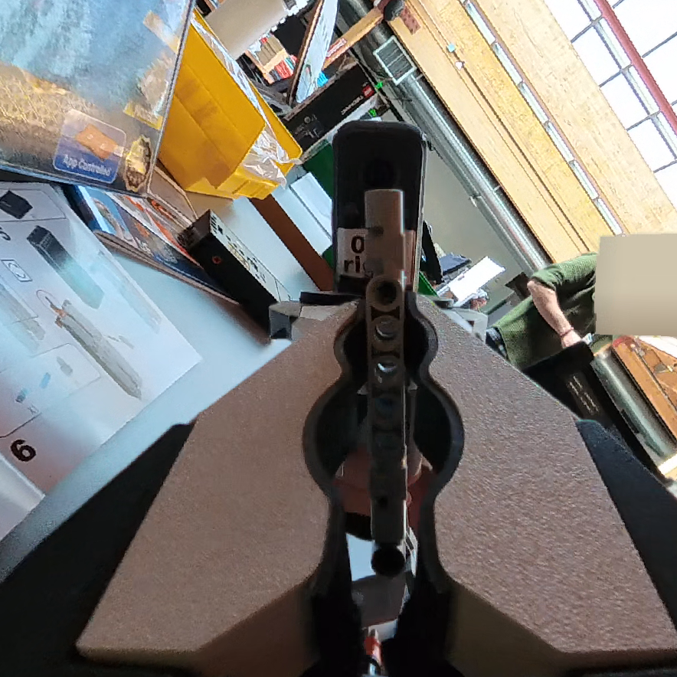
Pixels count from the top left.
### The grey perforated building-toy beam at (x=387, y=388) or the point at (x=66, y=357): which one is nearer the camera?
The grey perforated building-toy beam at (x=387, y=388) is closer to the camera.

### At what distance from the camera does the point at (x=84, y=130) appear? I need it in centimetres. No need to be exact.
About 30 cm.

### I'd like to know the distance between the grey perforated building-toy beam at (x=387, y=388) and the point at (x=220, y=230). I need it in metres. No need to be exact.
The distance is about 0.41 m.

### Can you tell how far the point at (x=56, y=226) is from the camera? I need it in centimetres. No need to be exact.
Estimated at 33 cm.

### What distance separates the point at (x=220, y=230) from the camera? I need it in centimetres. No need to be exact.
I'd say 51 cm.

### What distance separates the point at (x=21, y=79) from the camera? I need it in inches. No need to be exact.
About 10 in.

